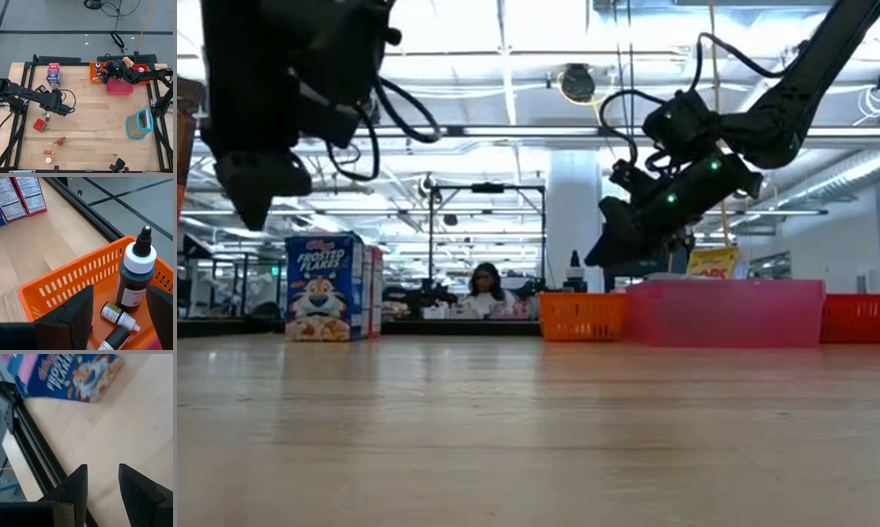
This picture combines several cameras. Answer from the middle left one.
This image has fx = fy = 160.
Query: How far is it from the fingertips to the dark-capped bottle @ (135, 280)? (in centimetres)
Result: 3.6 centimeters
